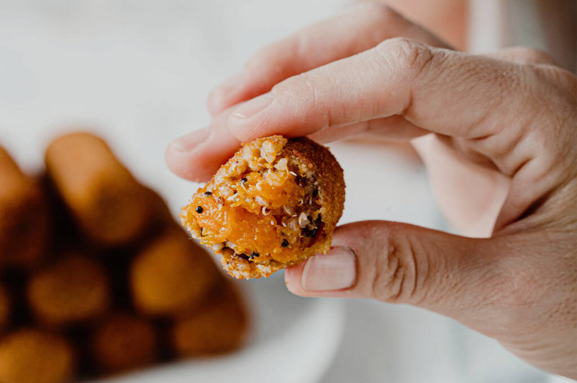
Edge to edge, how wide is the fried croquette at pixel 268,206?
4.2 cm.
